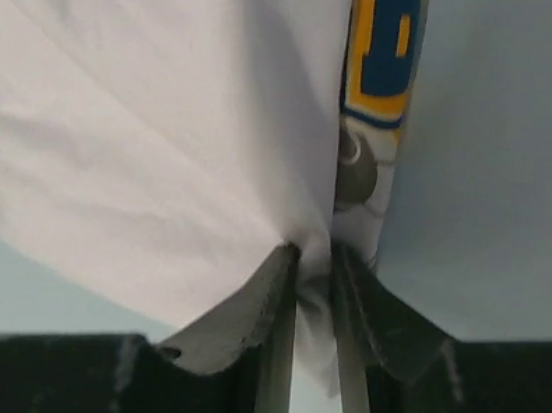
Question: closer one? the spot at pixel <500, 45> / the spot at pixel <37, 140>
Reply in plain English.
Answer: The spot at pixel <500, 45> sits closer.

Question: closer one? the spot at pixel <4, 62> / the spot at pixel <453, 73>
Reply in plain English.
Answer: The spot at pixel <453, 73> sits closer.

Question: closer one? the spot at pixel <436, 233> / the spot at pixel <491, 122>
Reply in plain English.
Answer: The spot at pixel <491, 122> sits closer.

